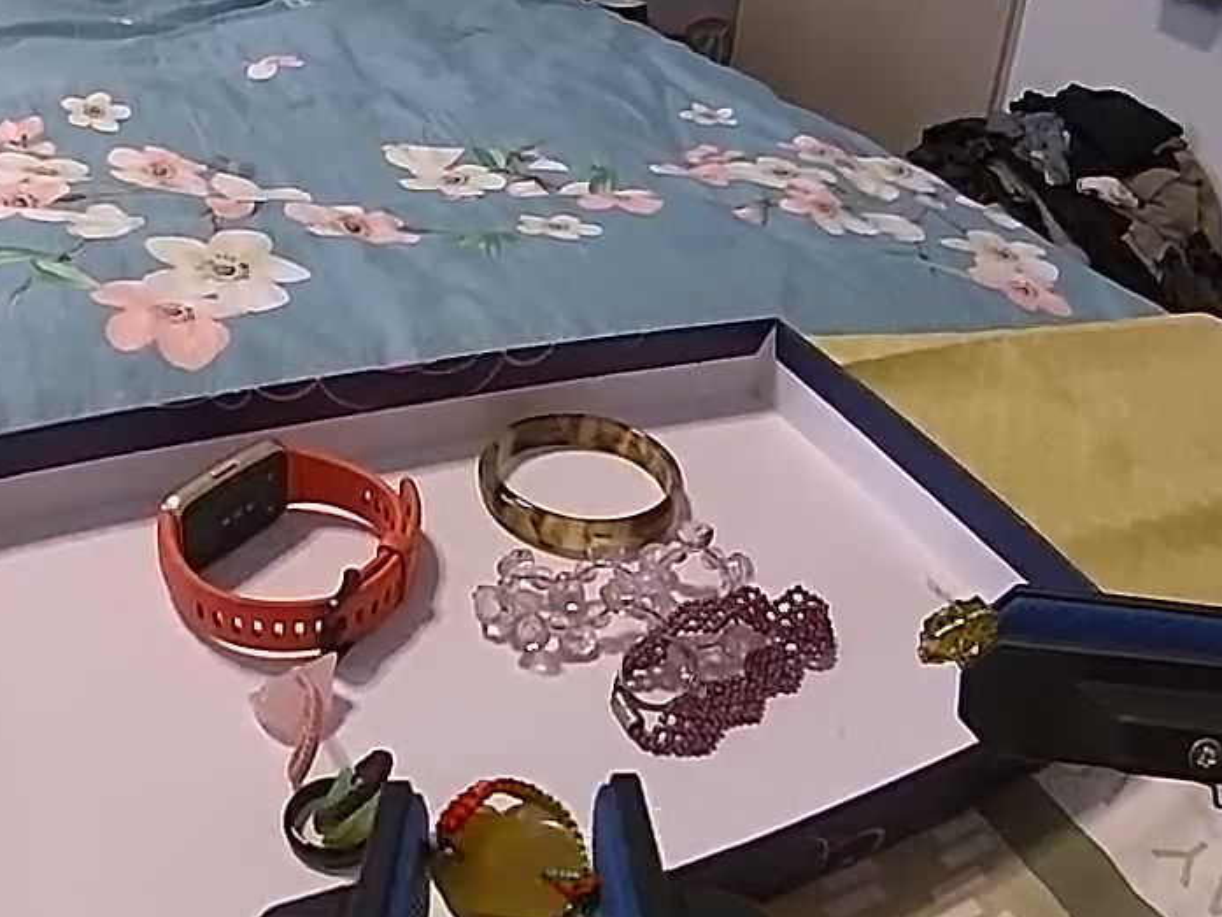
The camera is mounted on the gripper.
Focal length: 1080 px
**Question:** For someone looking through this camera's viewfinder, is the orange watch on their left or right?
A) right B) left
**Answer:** B) left

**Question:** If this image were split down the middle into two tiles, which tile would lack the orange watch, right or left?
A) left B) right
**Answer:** B) right

